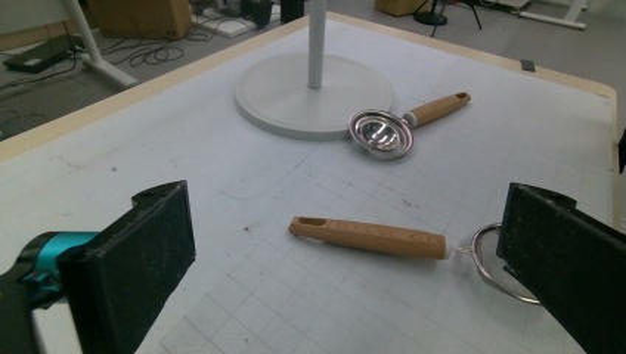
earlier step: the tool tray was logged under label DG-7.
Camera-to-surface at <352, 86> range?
roughly 430 mm
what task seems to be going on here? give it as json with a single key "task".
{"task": "using a gripper to handle wooden-handled kitchen tools on a table"}
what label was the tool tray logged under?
the tool tray was logged under label DG-7.
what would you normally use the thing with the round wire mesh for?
it's normally used for straining or sifting food, like draining liquid or sifting flour.
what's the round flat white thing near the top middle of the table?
it's the base of a stand with a pole rising from it.
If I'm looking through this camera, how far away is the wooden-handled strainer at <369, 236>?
roughly 243 mm
